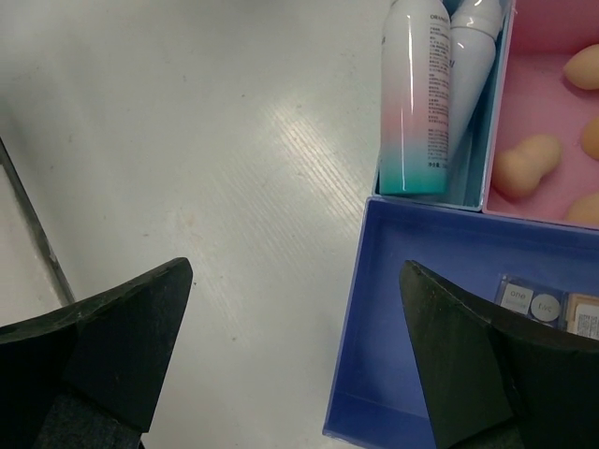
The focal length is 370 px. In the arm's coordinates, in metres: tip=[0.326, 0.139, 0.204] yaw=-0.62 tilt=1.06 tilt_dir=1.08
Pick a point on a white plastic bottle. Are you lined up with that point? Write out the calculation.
White plastic bottle: at (415, 114)
Where the gripper would land, going straight down: (349, 279)
Error right in the picture ≈ 0.057 m
Error up in the picture ≈ 0.099 m
Picture right, in the arm's axes = (cos(yaw), sin(yaw)) = (cos(-0.62), sin(-0.62)) = (0.814, -0.581)
Picture up, in the arm's axes = (-sin(yaw), cos(yaw)) = (0.581, 0.814)
Move = error right × picture right + error up × picture up = 0.057 × (0.814, -0.581) + 0.099 × (0.581, 0.814) = (0.104, 0.047) m
New position = tip + move = (0.326, 0.139) + (0.104, 0.047) = (0.430, 0.186) m
Length of the move = √(0.104² + 0.047²) = 0.114 m
Lined up (within 0.02 m)? 0.114 ≥ 0.02, so no
